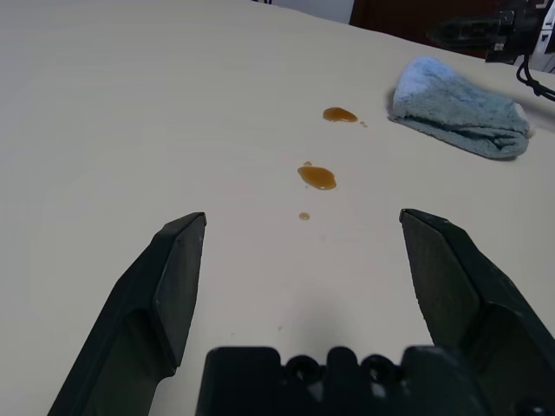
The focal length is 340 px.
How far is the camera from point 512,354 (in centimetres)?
7.1

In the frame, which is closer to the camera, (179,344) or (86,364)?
(86,364)

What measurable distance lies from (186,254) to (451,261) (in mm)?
73

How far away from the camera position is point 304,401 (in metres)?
0.054

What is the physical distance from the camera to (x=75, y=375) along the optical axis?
0.061m

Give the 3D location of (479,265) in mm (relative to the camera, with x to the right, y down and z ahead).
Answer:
(50, 14, 84)

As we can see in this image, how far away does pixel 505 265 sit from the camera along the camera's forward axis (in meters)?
0.235

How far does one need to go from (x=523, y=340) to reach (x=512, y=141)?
0.354 meters

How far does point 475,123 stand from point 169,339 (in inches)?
15.37

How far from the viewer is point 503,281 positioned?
7.9 cm

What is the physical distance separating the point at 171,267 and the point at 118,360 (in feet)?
0.085

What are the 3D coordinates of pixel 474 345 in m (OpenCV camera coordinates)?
(0.046, 0.032, 0.080)

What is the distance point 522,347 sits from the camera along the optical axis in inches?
2.69

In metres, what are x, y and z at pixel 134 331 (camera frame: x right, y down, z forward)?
(-0.031, 0.027, 0.075)

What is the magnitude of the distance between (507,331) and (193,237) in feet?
0.283

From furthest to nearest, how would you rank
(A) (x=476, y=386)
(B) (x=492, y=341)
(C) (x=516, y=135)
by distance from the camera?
(C) (x=516, y=135)
(B) (x=492, y=341)
(A) (x=476, y=386)

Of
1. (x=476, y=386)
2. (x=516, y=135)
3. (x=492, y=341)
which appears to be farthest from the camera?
(x=516, y=135)

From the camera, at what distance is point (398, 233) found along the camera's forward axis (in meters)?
0.239

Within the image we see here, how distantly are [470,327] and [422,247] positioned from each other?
0.103ft

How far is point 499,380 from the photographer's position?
7.5cm

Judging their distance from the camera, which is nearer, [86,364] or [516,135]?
[86,364]

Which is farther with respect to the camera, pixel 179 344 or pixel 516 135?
pixel 516 135

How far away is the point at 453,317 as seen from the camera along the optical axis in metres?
0.086
